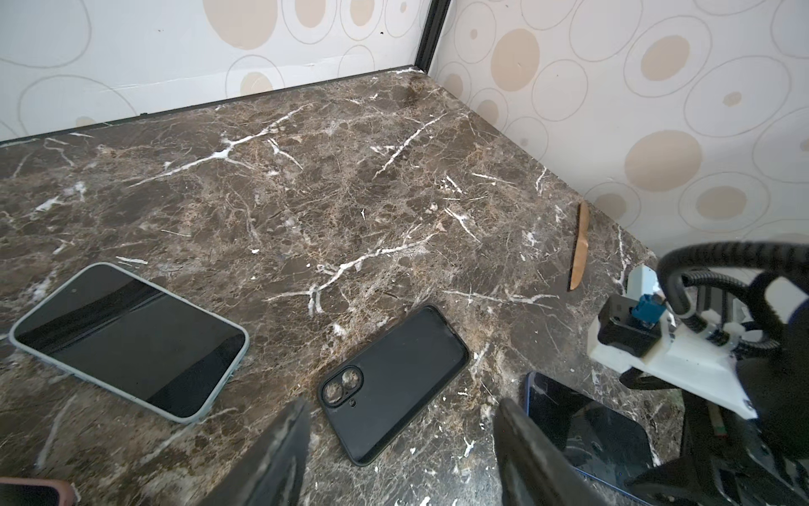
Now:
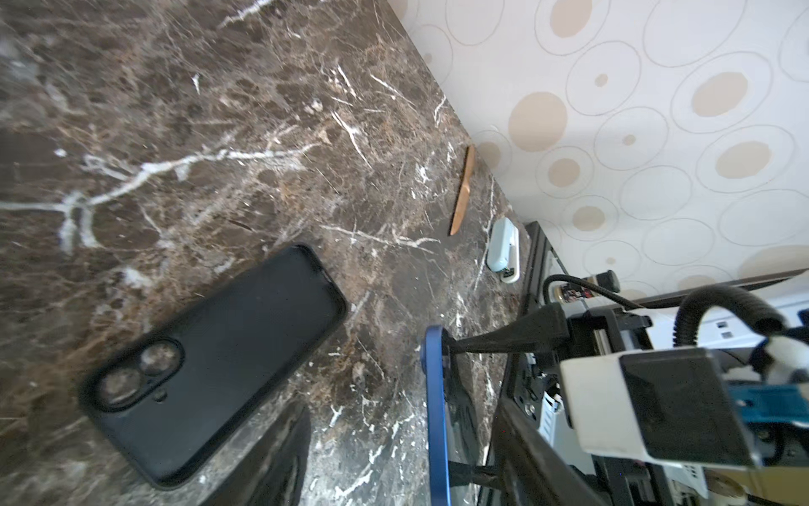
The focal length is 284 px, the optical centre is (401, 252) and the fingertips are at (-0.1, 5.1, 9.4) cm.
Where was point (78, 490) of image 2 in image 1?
[316, 452]
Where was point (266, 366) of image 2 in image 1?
[412, 394]
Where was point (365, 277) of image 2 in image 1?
[484, 331]
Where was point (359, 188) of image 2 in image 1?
[471, 259]
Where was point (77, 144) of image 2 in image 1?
[314, 259]
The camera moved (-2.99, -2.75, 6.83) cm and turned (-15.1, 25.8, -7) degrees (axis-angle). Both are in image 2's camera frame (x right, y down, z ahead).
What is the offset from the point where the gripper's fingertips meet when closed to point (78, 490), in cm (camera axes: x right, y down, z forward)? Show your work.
Match in image 1: (316, 452)
Lens distortion: small
With the camera's turn undone = (316, 452) rotated by (15.1, -25.8, 7) degrees = (145, 373)
Shift in y = 373 - 490 = -117 px
Pixels from centre = 373 - 252 = 121 px
Depth = (focal length × move down - pixels from centre × move ahead) / shift = (284 × (-2.75) - 121 × 6.83) / (-117) = (-781 - 826.43) / (-117) = -1607.43 / (-117) = 13.7 cm
Right of the camera ≈ -15.7 cm
Down from the camera ≈ 10.8 cm
Offset = (right, down, depth) - fingertips = (-15.7, 10.8, 13.7) - (-0.1, 5.1, 9.4) = (-15.6, 5.7, 4.3) cm
Between the fingers? no
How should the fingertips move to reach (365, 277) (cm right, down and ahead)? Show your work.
Match in image 1: (484, 331)
Lens distortion: small, but non-square pixels can throw off triangulation
Estimated depth ≈ 27.9 cm
Right of the camera ≈ -3.5 cm
Down from the camera ≈ 2.3 cm
Offset = (right, down, depth) - fingertips = (-3.5, 2.3, 27.9) - (-0.1, 5.1, 9.4) = (-3.4, -2.8, 18.5) cm
Between the fingers? no
